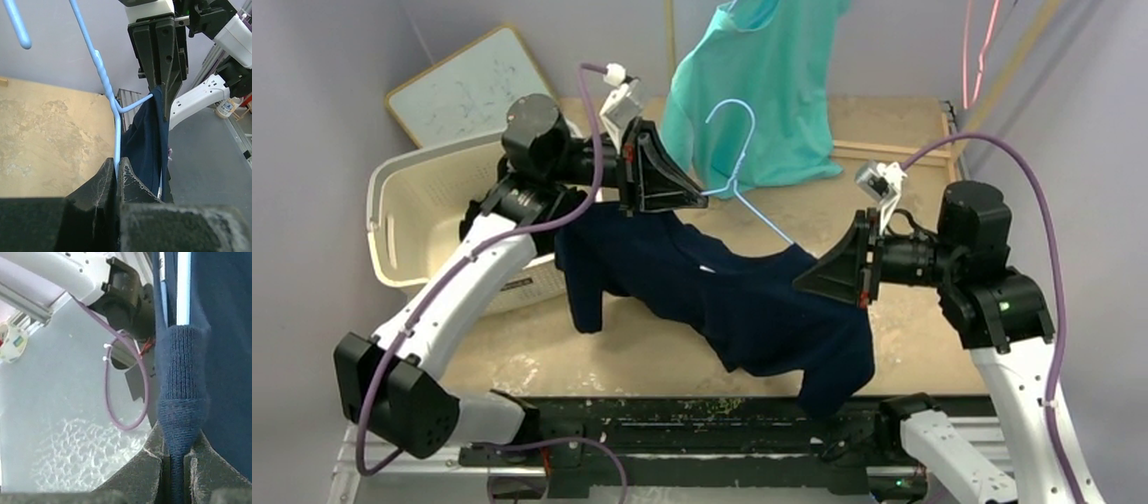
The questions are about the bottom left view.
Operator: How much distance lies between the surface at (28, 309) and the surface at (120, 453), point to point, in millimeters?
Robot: The segment joining the surface at (28, 309) and the surface at (120, 453) has a length of 481 mm.
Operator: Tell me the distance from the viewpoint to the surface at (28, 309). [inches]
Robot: From the lens, the surface at (28, 309) is about 36.5 in away.
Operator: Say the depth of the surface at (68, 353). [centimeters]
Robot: The distance from the camera to the surface at (68, 353) is 83.1 cm.
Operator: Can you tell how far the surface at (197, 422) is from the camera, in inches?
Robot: From where the picture was taken, the surface at (197, 422) is about 4.3 in away.
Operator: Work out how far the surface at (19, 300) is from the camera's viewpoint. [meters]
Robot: Measured from the camera, the surface at (19, 300) is 0.906 m away.
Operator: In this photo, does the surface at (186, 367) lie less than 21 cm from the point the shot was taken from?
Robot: yes
